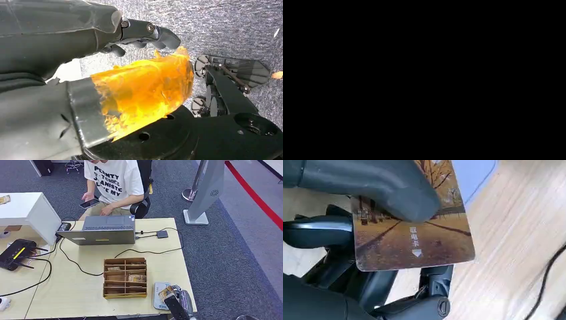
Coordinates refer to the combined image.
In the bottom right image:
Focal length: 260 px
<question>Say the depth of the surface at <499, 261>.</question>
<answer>270mm or so.</answer>
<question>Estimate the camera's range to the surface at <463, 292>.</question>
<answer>Estimated at 266mm.</answer>
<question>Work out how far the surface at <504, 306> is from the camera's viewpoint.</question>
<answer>It's 315mm away.</answer>
